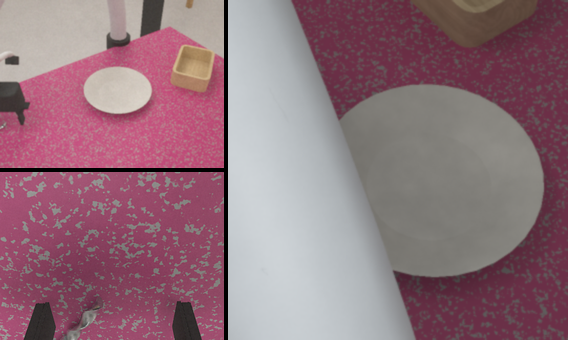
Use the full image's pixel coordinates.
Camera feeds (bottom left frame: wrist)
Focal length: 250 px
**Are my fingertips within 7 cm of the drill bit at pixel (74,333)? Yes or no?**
Yes.

